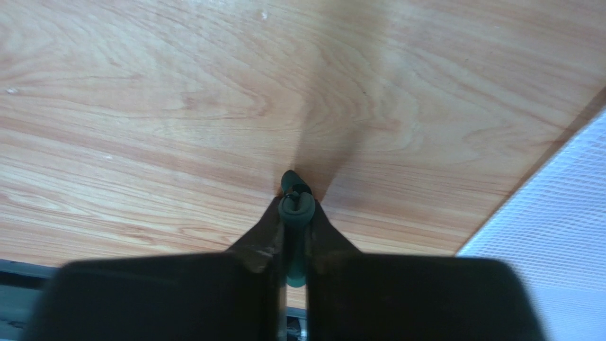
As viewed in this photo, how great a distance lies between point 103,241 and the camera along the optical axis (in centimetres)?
18.2

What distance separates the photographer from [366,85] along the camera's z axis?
0.106 meters

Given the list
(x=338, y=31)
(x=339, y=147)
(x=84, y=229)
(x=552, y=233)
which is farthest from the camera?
(x=84, y=229)

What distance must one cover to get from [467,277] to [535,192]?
0.433 feet

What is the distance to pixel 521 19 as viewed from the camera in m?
0.090

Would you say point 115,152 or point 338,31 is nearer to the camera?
point 338,31

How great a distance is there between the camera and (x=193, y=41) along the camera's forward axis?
3.91 inches

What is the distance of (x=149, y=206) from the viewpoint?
15.7 centimetres

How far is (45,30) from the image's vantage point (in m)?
0.099

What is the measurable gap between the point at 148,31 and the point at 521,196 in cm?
16.4

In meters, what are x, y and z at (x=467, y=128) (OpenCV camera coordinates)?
(0.065, -0.016, 0.116)

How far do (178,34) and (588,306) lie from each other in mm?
285

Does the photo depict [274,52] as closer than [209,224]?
Yes

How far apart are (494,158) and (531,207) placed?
3.7 centimetres

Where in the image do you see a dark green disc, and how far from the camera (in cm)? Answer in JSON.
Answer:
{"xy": [296, 213], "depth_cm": 11.6}

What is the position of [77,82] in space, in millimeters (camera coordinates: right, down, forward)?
(-82, -32, 112)

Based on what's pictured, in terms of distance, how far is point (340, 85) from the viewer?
107mm

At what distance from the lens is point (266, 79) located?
10.7 centimetres
